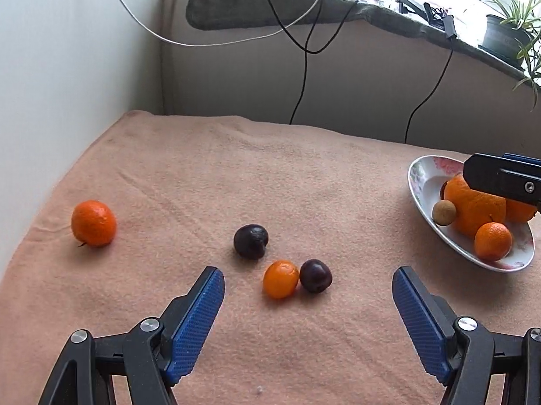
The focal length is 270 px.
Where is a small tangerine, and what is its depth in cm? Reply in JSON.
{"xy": [493, 240], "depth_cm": 19.1}
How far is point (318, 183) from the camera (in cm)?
27.6
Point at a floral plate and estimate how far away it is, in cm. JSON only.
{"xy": [419, 175], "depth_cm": 28.3}
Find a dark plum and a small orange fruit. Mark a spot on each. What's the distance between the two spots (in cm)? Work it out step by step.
Dark plum: pixel (315, 275), depth ≈ 17.9 cm
Small orange fruit: pixel (280, 280), depth ≈ 17.3 cm
Offset in the image plane ≈ 2.3 cm
Depth offset = 17.9 - 17.3 = 0.6 cm
Straight-line distance = sqrt(offset in the image plane^2 + depth offset^2) = sqrt(2.3^2 + 0.6^2) = 2.4 cm
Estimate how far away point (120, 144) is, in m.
0.266
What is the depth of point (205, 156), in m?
0.278
